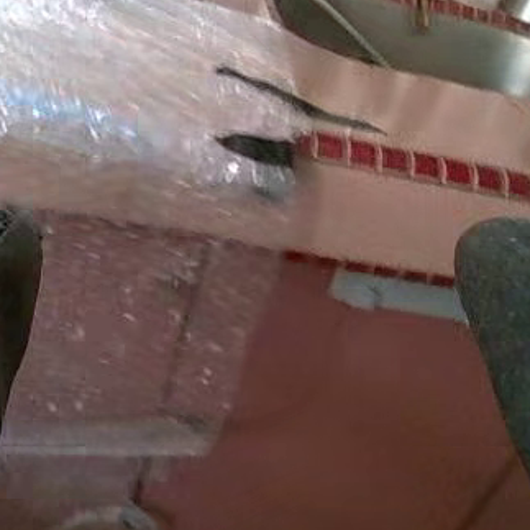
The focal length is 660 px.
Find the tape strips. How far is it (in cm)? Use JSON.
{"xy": [260, 150], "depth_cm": 34.5}
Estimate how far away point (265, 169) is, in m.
0.347
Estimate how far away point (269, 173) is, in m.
0.348
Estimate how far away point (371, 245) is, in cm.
39.7
